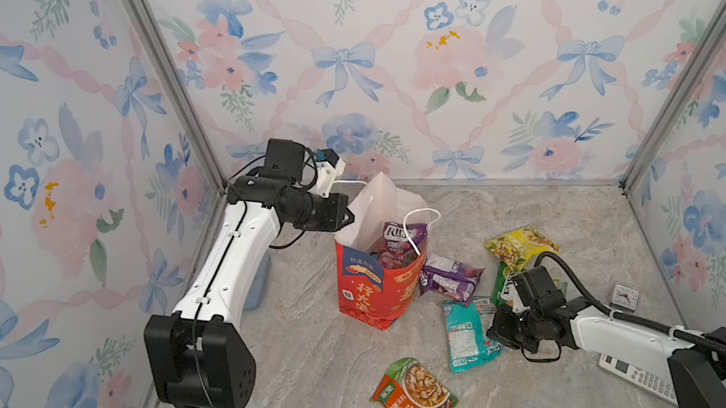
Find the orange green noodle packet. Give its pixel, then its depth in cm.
(419, 403), 83.9 cm
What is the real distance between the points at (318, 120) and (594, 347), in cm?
83.1
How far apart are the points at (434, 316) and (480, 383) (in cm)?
17.4
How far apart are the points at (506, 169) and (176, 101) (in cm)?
88.0
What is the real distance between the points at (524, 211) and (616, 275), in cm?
27.8
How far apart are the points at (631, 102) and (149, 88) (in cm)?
113.1
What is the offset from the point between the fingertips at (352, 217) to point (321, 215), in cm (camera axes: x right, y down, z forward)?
-4.1, -0.2, -10.8
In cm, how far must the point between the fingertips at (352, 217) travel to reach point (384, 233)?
12.5
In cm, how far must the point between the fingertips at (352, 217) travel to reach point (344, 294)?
16.9
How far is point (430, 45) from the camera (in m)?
0.963
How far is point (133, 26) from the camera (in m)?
0.875
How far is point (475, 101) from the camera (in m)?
1.074
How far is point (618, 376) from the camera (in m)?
0.875
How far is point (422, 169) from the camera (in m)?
1.242
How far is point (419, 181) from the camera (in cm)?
127.3
